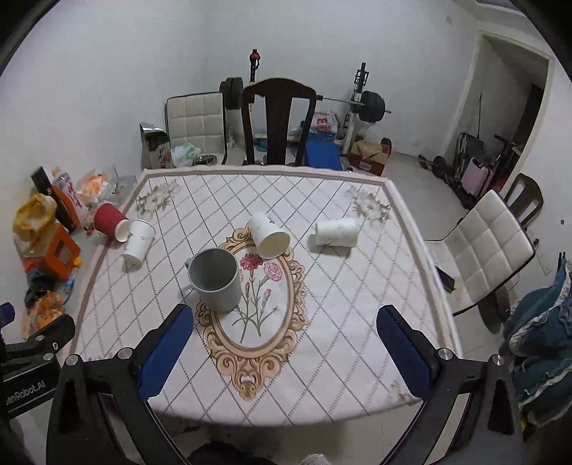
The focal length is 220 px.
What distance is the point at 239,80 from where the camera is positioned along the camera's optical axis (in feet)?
5.006

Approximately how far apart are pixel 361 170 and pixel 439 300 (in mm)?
1939

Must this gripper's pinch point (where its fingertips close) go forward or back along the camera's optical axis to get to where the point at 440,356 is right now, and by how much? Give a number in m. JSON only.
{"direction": "back", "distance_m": 0.064}

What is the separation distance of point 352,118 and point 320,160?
0.702 metres

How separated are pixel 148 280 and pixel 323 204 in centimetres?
48.4

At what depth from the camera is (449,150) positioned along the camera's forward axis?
2.156 m

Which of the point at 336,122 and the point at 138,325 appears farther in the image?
the point at 336,122

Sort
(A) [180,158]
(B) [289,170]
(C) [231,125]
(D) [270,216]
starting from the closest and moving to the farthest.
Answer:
(D) [270,216] < (B) [289,170] < (A) [180,158] < (C) [231,125]

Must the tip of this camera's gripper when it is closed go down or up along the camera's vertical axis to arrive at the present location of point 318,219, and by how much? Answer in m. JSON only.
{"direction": "up", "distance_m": 0.096}

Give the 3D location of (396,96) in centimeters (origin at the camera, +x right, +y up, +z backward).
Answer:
(122.7, 160.4, -177.8)

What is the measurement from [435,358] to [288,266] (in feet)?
1.325

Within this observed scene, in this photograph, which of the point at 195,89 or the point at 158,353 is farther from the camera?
the point at 195,89

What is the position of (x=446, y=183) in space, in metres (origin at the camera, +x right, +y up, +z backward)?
(2.135, 0.781, -2.252)

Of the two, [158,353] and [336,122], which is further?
[336,122]

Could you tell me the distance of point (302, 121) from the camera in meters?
2.047

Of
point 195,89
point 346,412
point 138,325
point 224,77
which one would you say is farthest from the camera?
point 224,77

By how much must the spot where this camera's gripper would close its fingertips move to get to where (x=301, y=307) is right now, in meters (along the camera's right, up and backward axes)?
(0.033, -0.087, -0.280)

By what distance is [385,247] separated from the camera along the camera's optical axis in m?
0.520

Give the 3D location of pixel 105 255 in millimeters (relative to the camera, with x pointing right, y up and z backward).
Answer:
(-467, -33, -436)

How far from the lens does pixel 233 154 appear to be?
2.052 m

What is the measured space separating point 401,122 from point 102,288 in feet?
9.445

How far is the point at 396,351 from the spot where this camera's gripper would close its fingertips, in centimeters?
7.0

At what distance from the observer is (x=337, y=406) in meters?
0.292

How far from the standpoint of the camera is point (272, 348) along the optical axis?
0.356 meters

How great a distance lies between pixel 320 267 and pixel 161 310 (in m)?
0.346

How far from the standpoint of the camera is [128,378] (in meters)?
0.054

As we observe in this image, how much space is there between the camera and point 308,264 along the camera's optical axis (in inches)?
18.60
